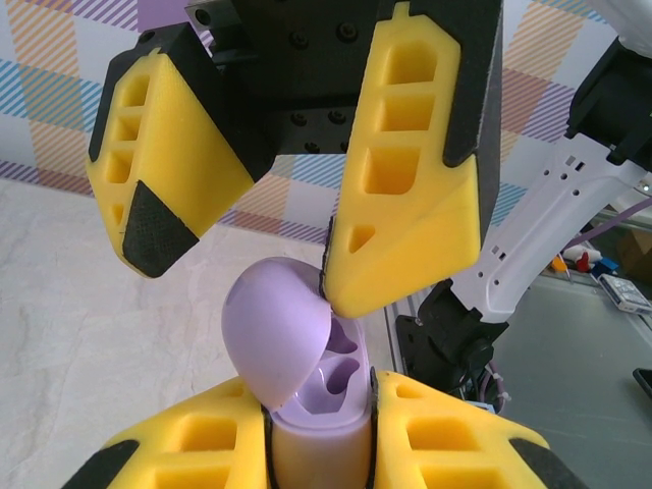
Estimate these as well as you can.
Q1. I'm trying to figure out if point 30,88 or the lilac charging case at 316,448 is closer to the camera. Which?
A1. the lilac charging case at 316,448

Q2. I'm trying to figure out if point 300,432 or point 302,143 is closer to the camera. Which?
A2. point 300,432

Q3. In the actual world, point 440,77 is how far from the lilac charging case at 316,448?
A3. about 0.072 m

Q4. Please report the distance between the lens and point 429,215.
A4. about 0.074 m

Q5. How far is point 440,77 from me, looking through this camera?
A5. about 0.077 m

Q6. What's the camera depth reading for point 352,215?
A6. about 0.080 m

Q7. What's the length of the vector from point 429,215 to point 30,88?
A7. about 0.763 m

